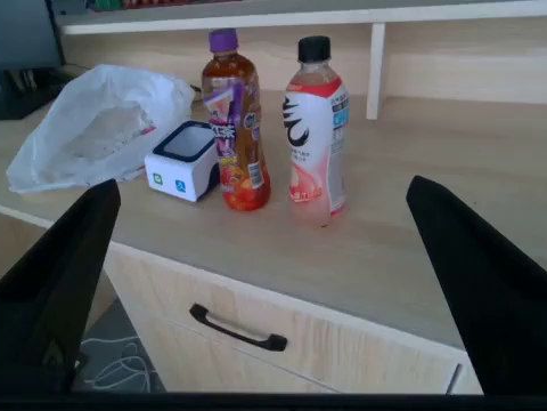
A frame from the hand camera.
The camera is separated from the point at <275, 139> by 64 centimetres.
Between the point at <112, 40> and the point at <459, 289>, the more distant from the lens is the point at <112, 40>.
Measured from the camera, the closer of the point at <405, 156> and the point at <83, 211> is the point at <83, 211>.
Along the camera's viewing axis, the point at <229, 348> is 54 centimetres out.
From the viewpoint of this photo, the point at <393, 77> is 70 centimetres away.
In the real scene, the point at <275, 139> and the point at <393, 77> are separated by 25 centimetres, point to point.
